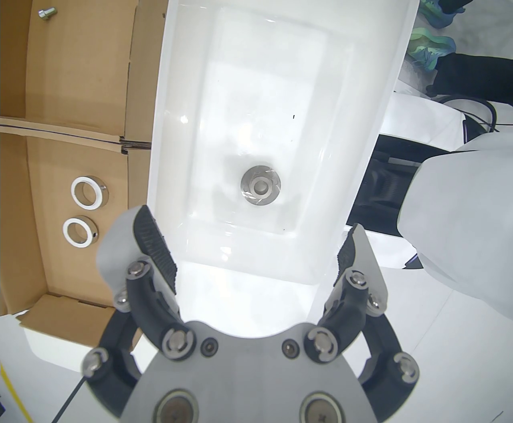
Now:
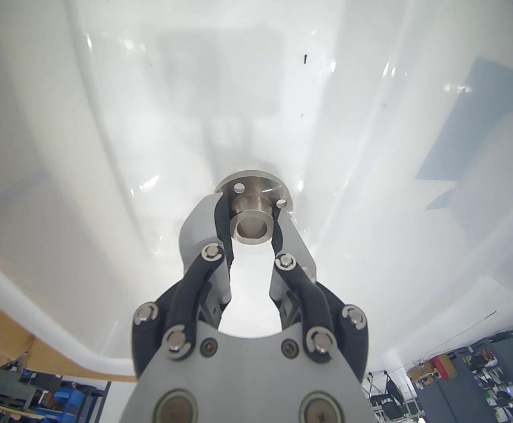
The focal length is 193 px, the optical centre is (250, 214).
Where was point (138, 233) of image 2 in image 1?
[186, 198]
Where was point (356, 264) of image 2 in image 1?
[329, 255]
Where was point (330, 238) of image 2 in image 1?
[308, 224]
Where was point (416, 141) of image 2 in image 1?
[352, 162]
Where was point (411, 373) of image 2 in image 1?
out of view
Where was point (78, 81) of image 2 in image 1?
[193, 108]
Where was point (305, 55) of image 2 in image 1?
[293, 115]
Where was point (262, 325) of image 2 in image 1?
[251, 322]
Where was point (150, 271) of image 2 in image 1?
[180, 233]
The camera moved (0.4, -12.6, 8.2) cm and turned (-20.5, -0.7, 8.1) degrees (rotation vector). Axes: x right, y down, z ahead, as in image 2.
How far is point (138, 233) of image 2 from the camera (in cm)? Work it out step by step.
Match in image 1: (186, 198)
Lens distortion: small
Corrected for the turn = (186, 198) rotated by (20.5, 0.7, -8.1) degrees = (176, 134)
Disparity in y = 134 - 233 = -99 px
Pixels from centre = 134 - 214 = -80 px
Depth = (focal length * move down - pixels from centre * move ahead) / disparity = (193 * (-12.6) - (-80) * 8.2) / (-99) = (-2431.8 - (-656)) / (-99) = -1775.8 / (-99) = 17.9 cm
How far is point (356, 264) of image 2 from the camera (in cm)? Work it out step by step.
Match in image 1: (329, 255)
Lens distortion: small
Corrected for the turn = (329, 255) rotated by (20.5, 0.7, -8.1) degrees = (332, 174)
Disparity in y = 174 - 264 = -90 px
Pixels from centre = 174 - 214 = -40 px
Depth = (focal length * move down - pixels from centre * move ahead) / disparity = (193 * (-12.6) - (-40) * 8.2) / (-90) = (-2431.8 - (-328)) / (-90) = -2103.8 / (-90) = 23.4 cm
